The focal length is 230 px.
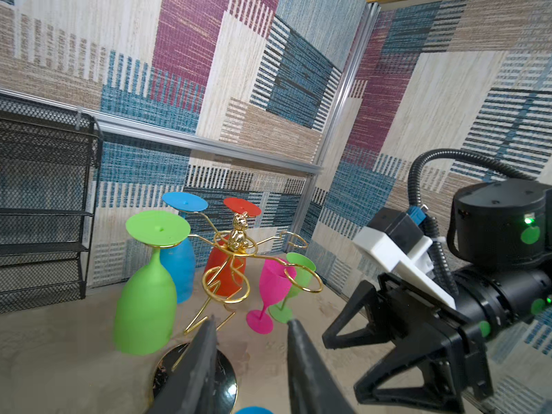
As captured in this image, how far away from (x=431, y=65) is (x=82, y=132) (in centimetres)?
93.5

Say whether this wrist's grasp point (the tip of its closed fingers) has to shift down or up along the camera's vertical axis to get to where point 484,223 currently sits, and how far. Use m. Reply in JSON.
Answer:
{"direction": "up", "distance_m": 0.035}

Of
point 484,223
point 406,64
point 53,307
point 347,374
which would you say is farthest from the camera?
point 406,64

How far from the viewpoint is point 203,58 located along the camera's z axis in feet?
1.69

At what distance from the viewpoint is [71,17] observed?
0.34m

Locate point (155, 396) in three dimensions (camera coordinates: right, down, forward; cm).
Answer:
(-20.1, 29.1, 37.1)

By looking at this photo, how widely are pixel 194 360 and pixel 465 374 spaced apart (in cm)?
23.1

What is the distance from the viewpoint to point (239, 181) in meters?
0.77

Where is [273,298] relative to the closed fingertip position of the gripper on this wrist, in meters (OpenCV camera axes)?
(-0.001, 0.161, 0.482)

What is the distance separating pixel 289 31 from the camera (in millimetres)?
646

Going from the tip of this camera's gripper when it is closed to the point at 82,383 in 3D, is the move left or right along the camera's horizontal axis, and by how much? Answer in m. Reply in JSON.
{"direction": "left", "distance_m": 0.312}

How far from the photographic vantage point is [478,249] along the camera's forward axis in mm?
238

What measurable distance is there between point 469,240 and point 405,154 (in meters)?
0.63

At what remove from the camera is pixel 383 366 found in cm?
20.5

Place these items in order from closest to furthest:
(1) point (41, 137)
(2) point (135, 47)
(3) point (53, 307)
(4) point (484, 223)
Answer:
(4) point (484, 223) < (1) point (41, 137) < (2) point (135, 47) < (3) point (53, 307)

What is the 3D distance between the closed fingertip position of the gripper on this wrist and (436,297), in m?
0.20

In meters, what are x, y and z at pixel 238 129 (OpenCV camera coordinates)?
(-0.116, -0.216, 0.673)

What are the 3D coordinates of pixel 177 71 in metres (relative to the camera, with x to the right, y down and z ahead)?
(-0.223, -0.285, 0.491)

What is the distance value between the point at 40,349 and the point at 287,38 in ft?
2.84

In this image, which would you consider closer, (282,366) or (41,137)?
(41,137)

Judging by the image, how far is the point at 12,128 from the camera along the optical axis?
324 mm

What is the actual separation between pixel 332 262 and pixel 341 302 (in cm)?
16.4

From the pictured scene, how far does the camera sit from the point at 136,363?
421 millimetres

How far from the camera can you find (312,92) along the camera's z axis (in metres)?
0.82

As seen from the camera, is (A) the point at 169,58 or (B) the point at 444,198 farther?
(B) the point at 444,198

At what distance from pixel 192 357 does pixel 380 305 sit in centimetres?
25.5

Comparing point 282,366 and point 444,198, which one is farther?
point 444,198
